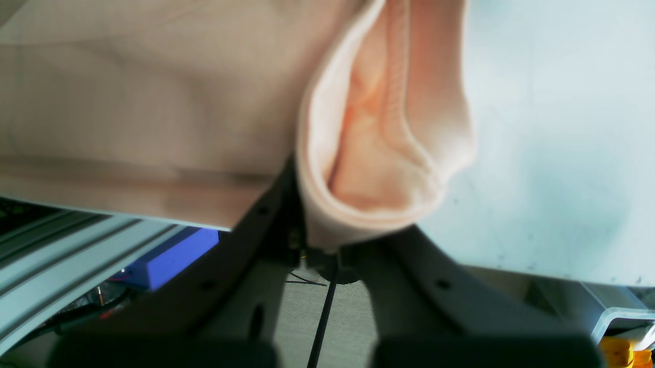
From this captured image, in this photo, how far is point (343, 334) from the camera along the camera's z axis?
111.1 cm

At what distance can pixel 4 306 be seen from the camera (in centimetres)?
19.9

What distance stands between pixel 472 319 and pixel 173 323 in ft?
0.173

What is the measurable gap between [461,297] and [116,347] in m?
0.058

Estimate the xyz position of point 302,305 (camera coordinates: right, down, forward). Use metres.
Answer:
(-0.102, 0.474, 1.098)

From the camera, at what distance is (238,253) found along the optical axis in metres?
0.067

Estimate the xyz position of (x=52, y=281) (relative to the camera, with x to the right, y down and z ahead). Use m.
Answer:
(-0.230, 0.081, 0.230)

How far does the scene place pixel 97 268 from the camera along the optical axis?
265 millimetres

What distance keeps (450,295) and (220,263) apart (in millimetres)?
50

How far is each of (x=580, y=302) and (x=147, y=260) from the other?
0.941 m

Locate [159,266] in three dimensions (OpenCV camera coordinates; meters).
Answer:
(-0.201, 0.098, 0.334)

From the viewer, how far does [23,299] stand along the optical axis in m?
0.210

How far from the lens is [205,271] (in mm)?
62

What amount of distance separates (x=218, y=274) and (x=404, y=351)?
4.1 centimetres

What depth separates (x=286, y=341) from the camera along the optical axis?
116.7 cm

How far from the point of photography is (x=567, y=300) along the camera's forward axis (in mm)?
736

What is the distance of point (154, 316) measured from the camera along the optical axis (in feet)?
0.164

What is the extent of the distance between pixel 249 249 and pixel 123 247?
301 mm
